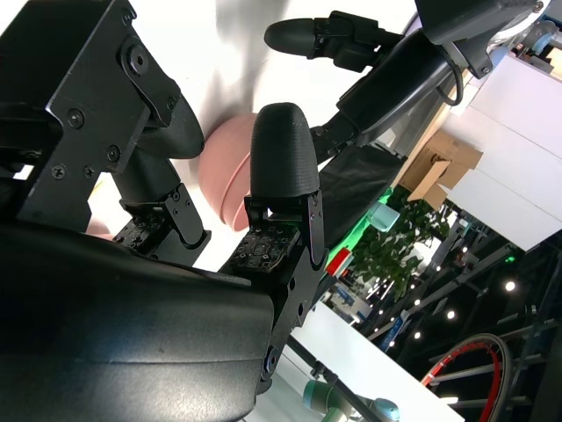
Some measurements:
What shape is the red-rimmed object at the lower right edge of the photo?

Round, like a ring

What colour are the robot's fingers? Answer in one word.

Black

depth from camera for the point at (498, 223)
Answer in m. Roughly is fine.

2.2

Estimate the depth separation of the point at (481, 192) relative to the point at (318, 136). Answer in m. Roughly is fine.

1.9

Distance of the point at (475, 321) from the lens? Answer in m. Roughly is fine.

4.5

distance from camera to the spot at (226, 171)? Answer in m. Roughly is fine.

0.3

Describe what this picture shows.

A robot hand is close to a rounded object on a white surface, with a cardboard box, a plant and a cluttered room in the background.

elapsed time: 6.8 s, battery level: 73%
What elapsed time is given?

The elapsed time is 6.8 s.

